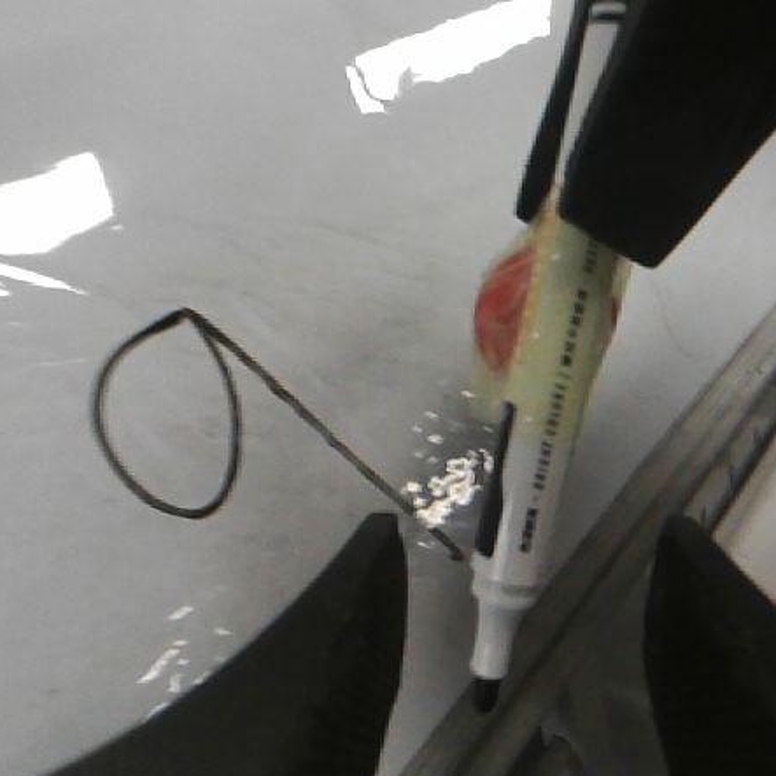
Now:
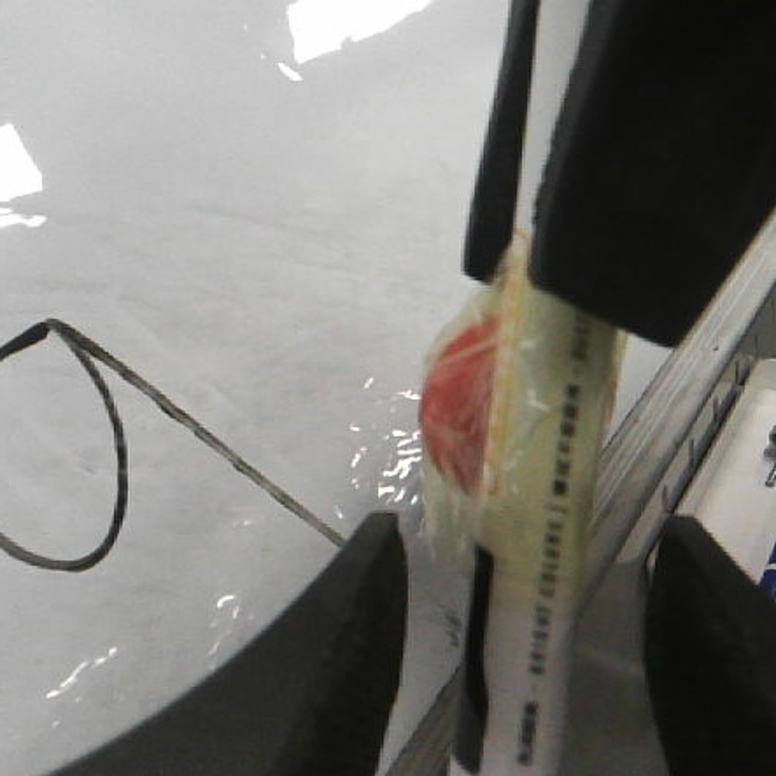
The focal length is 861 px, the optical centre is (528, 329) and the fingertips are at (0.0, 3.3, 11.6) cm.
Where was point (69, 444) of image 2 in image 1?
[194, 412]
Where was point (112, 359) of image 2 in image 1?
[233, 345]
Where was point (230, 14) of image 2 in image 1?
[336, 58]
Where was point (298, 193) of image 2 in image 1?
[389, 212]
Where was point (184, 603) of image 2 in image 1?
[282, 554]
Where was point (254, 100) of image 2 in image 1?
[353, 131]
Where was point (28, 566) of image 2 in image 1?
[157, 511]
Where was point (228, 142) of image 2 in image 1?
[331, 166]
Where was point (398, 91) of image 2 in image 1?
[475, 127]
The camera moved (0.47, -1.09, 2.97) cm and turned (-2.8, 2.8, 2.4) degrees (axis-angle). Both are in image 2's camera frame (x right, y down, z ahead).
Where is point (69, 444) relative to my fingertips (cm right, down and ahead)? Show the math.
Same point in image 1: (194, 412)
Lens distortion: small
Corrected for the turn = (194, 412) rotated by (2.8, -2.8, -2.4) degrees = (149, 386)
Parallax in x = 149 - 69 = 80 px
Pixels from centre = 149 - 528 = -379 px
Depth = (focal length × move right - pixels from centre × move ahead) / parallax = (861 × 0.47 - (-379) × 2.97) / 80 = (404.67 - (-1125.63)) / 80 = 1530.3 / 80 = 19.1 cm
Right of the camera = (x - centre x) × depth / focal length = (69 - 528) × 19.1 / 861 = -10.2 cm
Down from the camera = (y - centre y) × depth / focal length = (444 - 329) × 19.1 / 861 = 2.6 cm
From the fingertips = (right, down, depth) - fingertips = (-10.2, 2.6, 19.1) - (0.0, 3.3, 11.6) = (-10.2, -0.7, 7.5) cm
Would closing now pinch that exact spot? no
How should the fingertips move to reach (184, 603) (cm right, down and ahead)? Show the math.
Same point in image 1: (282, 554)
Lens distortion: small
Corrected for the turn = (282, 554) rotated by (2.8, -2.8, -2.4) degrees = (248, 524)
Parallax in y = 524 - 603 = -79 px
Pixels from centre = 524 - 329 = 195 px
Depth = (focal length × move down - pixels from centre × move ahead) / parallax = (861 × (-1.09) - 195 × 2.97) / (-79) = (-938.49 - 579.15) / (-79) = -1517.64 / (-79) = 19.2 cm
Right of the camera = (x - centre x) × depth / focal length = (184 - 528) × 19.2 / 861 = -7.7 cm
Down from the camera = (y - centre y) × depth / focal length = (603 - 329) × 19.2 / 861 = 6.1 cm
From the fingertips = (right, down, depth) - fingertips = (-7.7, 6.1, 19.2) - (0.0, 3.3, 11.6) = (-7.7, 2.8, 7.6) cm
Would closing now pinch that exact spot? no
